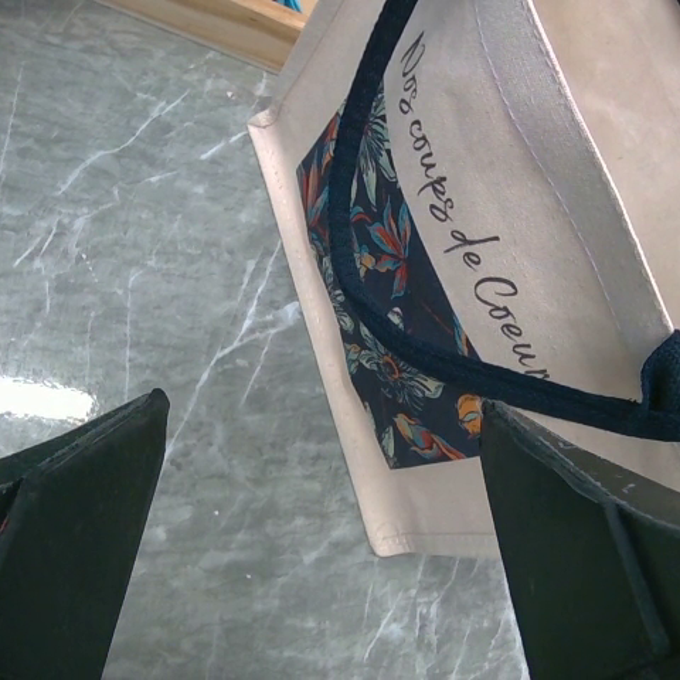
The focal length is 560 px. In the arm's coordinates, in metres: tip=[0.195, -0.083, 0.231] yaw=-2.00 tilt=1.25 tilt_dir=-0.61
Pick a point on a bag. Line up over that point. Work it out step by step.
Bag: pixel (539, 187)
Where the gripper would land: (160, 473)
Gap right in the image ≈ 0.080 m
Gap up in the image ≈ 0.089 m
Image right, in the arm's axes = (cos(yaw), sin(yaw)) = (cos(-2.00), sin(-2.00)) = (-0.416, -0.909)
Image up, in the arm's axes = (-sin(yaw), cos(yaw)) = (0.909, -0.416)
Move = gap right · image right + gap up · image up = 0.080 · (-0.416, -0.909) + 0.089 · (0.909, -0.416) = (0.048, -0.110) m
Target = tip + move = (0.195, -0.083) + (0.048, -0.110) = (0.243, -0.193) m
Length of the move = √(0.048² + (-0.110)²) = 0.120 m
Lined up already (within 0.02 m)? 0.120 ≥ 0.02, so no
